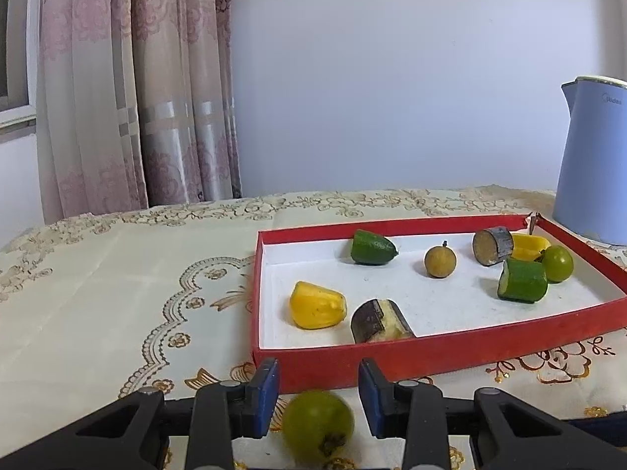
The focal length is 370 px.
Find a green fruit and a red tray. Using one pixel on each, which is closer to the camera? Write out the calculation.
Green fruit: at (317, 425), depth ≈ 15.0 cm
Red tray: at (446, 349), depth ≈ 20.5 cm
Compare the depths: 15.0 < 20.5
Answer: green fruit
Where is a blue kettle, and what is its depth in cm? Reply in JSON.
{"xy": [605, 165], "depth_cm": 37.7}
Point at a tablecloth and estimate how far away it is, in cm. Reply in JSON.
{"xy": [74, 304], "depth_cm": 30.5}
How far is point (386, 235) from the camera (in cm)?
37.4
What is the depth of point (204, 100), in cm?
94.4
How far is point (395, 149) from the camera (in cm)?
110.8
